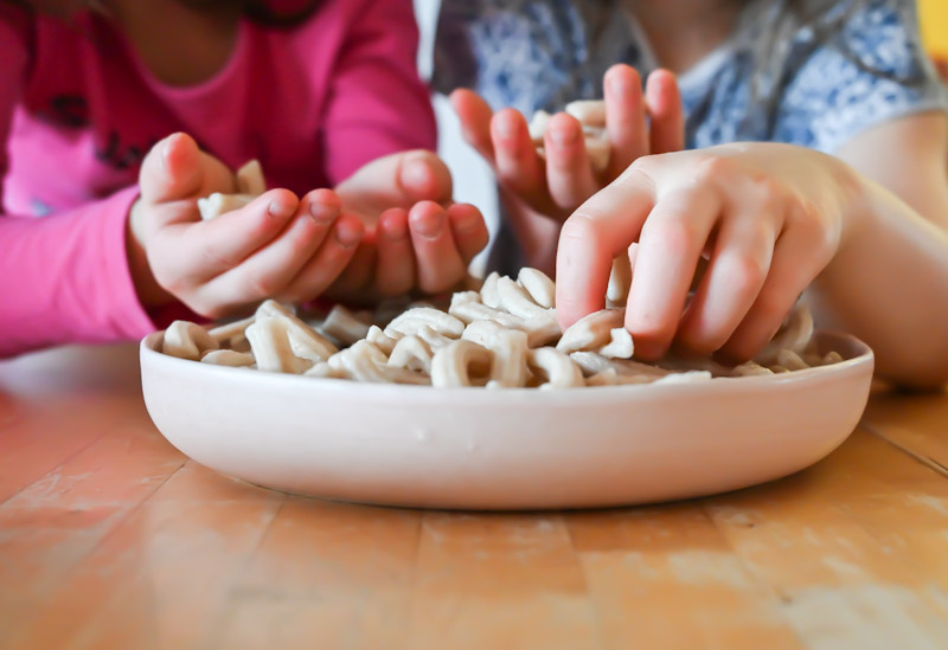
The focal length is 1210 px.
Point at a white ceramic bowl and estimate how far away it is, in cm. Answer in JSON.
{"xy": [503, 433], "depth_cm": 31.8}
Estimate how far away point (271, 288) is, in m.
0.454
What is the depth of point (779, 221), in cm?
36.7
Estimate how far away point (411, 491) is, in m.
0.333
